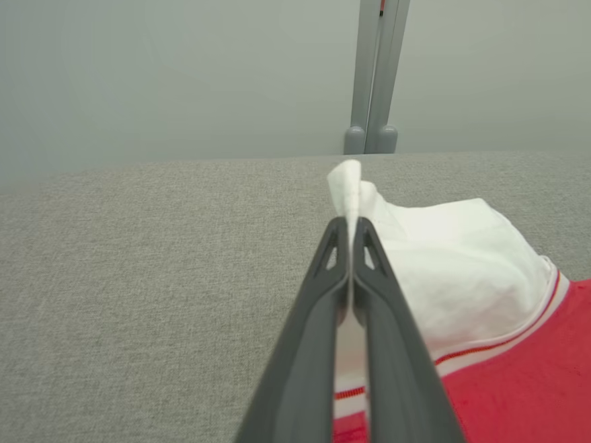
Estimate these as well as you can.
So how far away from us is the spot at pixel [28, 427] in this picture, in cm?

16.2 cm

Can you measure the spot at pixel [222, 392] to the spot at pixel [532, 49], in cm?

66.8 cm

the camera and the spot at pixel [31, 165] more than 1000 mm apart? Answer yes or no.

No

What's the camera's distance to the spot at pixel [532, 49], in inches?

19.4 in

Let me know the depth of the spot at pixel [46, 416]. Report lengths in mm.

165 mm

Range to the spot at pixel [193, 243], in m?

0.235 m

